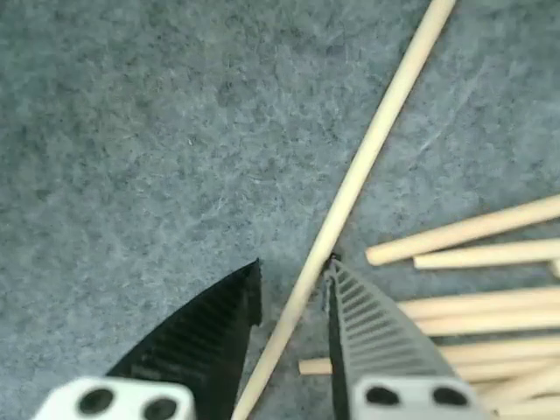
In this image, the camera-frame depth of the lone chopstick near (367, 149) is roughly 114 mm.
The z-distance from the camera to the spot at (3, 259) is 144 mm.
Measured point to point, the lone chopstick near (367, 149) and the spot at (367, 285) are 39 mm apart.
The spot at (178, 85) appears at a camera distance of 120 mm.
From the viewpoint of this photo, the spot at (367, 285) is 111 mm away.
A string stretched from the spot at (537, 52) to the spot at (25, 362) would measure 201 mm.
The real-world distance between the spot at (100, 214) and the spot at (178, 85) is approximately 52 mm.
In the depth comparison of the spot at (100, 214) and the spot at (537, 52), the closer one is the spot at (537, 52).
